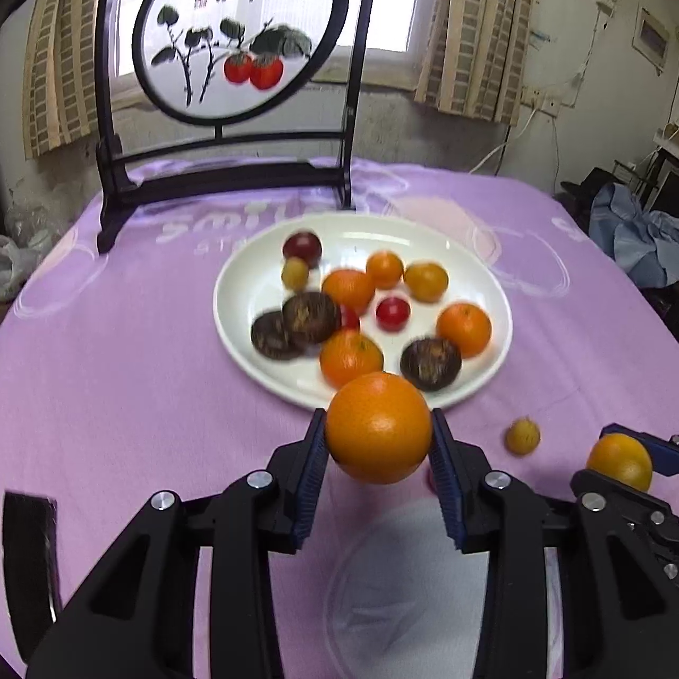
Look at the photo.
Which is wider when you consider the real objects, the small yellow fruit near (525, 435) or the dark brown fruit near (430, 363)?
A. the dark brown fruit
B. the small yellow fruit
A
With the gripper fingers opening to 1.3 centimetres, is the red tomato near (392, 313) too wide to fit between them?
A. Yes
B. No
A
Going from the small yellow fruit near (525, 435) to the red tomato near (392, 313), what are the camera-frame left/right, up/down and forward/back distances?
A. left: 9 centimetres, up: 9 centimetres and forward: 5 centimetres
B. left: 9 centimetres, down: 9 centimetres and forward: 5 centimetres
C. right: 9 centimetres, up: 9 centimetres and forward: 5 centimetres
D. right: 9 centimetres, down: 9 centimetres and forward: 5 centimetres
A
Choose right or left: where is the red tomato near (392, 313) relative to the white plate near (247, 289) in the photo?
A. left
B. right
B
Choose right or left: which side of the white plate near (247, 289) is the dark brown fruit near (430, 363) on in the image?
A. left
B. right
B
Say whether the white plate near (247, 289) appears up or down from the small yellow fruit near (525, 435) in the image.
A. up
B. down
A
